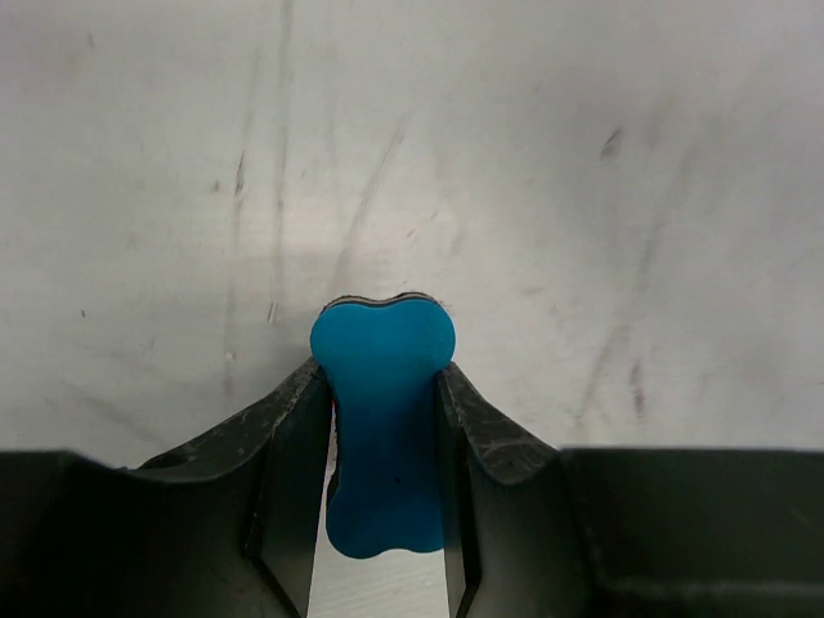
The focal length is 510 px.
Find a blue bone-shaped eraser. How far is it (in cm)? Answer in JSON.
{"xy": [384, 386], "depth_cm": 13.4}
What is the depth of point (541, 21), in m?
0.206
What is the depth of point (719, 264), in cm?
24.6
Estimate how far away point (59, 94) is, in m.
0.150
